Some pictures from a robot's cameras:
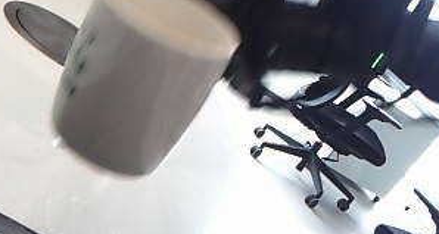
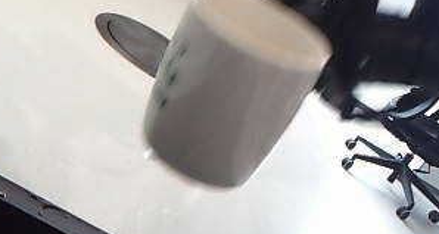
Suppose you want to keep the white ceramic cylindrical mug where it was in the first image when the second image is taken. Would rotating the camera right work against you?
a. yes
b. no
b
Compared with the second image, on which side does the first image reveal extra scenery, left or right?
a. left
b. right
b
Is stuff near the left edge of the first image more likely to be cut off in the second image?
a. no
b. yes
a
